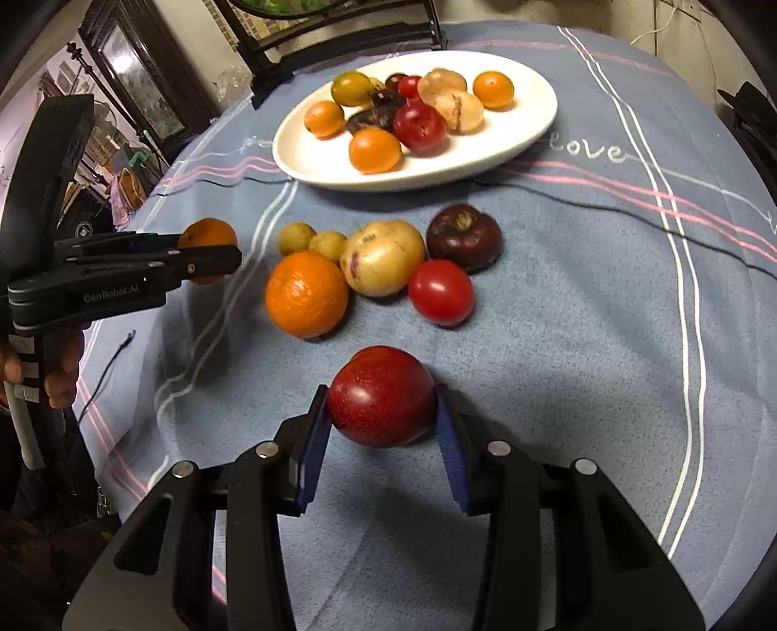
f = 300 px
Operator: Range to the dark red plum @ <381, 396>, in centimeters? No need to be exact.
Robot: Approximately 10 cm.
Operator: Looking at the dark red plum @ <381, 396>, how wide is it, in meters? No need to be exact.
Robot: Best guess: 0.04 m.
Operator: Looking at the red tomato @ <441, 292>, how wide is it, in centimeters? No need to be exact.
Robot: That'd be about 3 cm.
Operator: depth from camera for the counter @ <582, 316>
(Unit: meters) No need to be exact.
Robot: It's roughly 0.12 m from the lens.
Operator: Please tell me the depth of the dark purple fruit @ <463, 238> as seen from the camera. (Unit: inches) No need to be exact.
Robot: The dark purple fruit @ <463, 238> sits about 6 in away.
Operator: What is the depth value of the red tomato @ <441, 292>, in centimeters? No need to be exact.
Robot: The depth is 13 cm.
